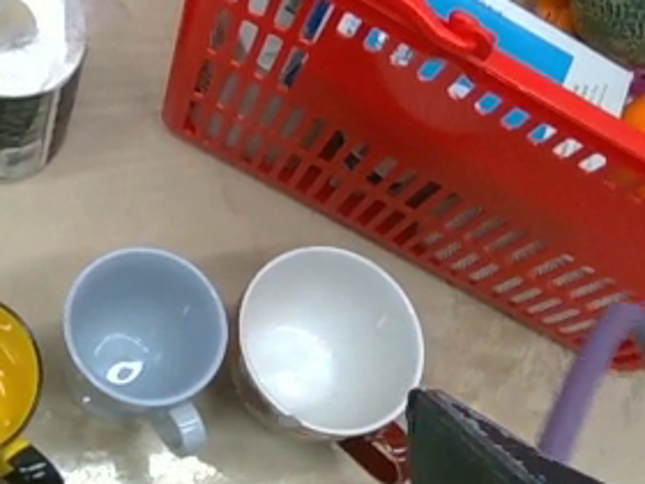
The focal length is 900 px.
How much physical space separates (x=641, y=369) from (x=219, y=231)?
0.326m

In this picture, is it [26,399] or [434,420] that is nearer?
[434,420]

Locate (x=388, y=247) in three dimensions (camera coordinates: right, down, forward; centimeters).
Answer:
(4.4, 0.4, 63.8)

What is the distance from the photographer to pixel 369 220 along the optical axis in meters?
0.616

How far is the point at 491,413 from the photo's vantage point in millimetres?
627

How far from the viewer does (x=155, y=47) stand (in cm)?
63.8

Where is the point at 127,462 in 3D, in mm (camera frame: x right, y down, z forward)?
(-115, 130, 518)

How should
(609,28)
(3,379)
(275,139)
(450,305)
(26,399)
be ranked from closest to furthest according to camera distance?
(26,399) → (3,379) → (275,139) → (609,28) → (450,305)

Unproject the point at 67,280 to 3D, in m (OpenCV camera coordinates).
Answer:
(-0.159, 0.024, 0.547)

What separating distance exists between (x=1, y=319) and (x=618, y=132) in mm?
314

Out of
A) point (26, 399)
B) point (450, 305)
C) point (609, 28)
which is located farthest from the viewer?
point (450, 305)

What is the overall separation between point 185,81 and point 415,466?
0.437m

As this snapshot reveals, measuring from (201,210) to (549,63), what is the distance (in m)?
0.235

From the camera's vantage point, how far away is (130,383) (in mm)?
517

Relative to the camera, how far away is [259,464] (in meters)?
0.549

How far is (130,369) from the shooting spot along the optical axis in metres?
0.520

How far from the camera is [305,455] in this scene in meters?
0.563

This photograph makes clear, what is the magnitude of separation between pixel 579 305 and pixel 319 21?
25.8cm

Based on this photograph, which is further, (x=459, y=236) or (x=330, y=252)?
(x=459, y=236)

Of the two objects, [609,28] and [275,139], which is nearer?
[275,139]

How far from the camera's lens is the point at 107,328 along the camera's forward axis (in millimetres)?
507

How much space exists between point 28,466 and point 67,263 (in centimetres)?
16.2

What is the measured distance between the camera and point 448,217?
1.879 feet
